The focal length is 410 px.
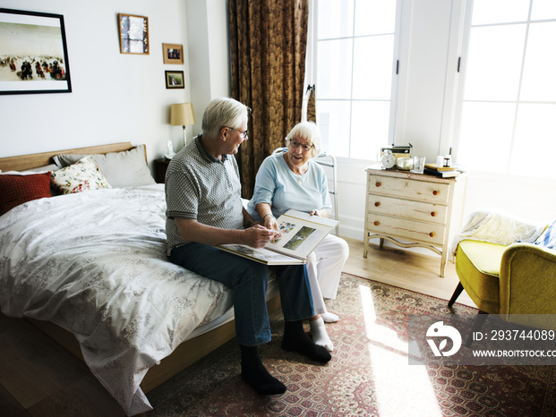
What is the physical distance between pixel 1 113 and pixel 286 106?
2.23 meters

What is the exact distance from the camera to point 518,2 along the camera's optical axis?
9.21 ft

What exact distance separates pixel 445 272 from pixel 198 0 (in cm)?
316

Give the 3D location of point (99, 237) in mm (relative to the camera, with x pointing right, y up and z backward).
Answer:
(-956, -156, -2197)

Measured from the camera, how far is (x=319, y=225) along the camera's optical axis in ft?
6.99

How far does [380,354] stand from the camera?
212 centimetres

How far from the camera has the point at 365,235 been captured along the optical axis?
331 cm

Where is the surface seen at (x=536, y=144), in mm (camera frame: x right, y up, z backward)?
(1792, 444, -2925)

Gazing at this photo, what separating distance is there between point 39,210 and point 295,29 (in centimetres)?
249

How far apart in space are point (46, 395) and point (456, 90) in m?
3.18

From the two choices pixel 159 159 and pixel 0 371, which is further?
pixel 159 159

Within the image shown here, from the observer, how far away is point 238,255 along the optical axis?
190cm

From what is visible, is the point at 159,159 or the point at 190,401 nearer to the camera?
the point at 190,401

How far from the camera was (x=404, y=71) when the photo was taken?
326 cm

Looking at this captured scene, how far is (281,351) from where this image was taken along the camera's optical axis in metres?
2.14

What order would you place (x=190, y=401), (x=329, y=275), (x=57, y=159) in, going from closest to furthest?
1. (x=190, y=401)
2. (x=329, y=275)
3. (x=57, y=159)

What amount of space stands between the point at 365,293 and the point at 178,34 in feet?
9.62

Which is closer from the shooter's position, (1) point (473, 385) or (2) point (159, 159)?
(1) point (473, 385)

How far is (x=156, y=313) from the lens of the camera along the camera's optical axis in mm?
1618

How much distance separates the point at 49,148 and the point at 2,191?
2.09 feet

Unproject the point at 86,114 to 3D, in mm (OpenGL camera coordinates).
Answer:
(-1547, 755, -3305)

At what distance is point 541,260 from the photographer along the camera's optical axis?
181 cm

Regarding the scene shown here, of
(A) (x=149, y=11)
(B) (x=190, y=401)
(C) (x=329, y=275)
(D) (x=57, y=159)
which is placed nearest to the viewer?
(B) (x=190, y=401)
